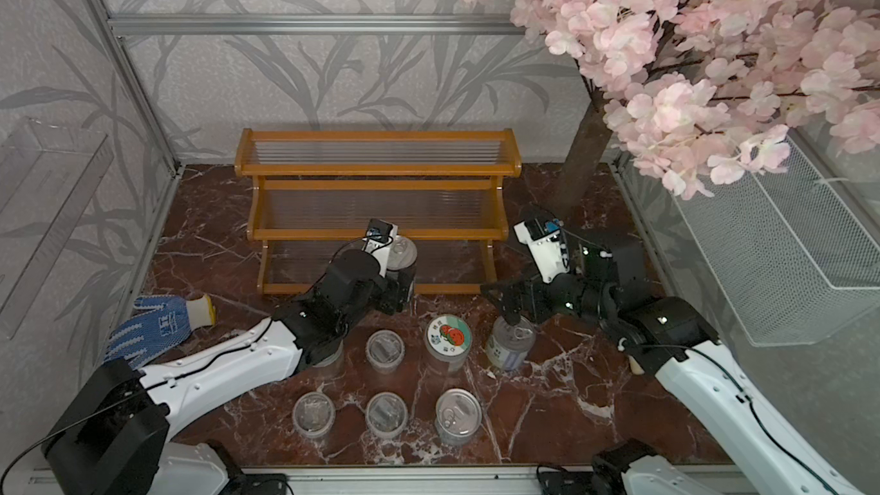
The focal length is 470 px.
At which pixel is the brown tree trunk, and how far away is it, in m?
(575, 181), 0.915 m
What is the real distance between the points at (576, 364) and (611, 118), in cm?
54.5
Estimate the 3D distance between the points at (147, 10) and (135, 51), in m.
0.110
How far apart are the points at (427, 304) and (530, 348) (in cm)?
22.1
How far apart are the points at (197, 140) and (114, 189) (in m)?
0.254
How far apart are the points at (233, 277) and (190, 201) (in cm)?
25.8
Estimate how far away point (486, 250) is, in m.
1.014
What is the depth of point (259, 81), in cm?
109.1
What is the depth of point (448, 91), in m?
1.121
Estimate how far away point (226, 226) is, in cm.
111.2
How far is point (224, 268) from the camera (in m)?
1.038
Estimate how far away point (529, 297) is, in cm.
65.2
